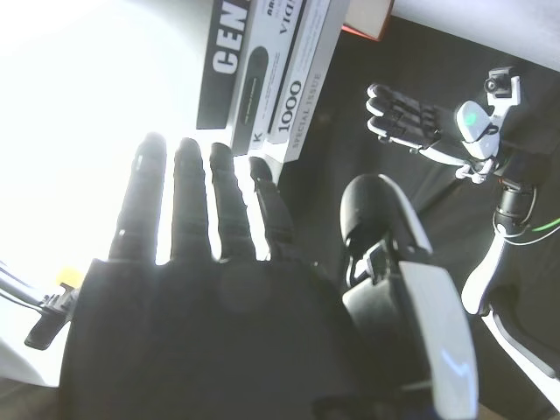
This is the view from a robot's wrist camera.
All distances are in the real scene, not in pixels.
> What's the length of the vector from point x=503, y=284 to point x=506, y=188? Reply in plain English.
Around 17.9 centimeters.
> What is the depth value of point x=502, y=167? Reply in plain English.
It's 40.8 centimeters away.
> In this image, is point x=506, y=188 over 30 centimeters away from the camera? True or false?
true
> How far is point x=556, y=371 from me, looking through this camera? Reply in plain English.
Estimated at 35.6 centimeters.
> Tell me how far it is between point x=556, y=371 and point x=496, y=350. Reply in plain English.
It comes to 58.2 centimeters.
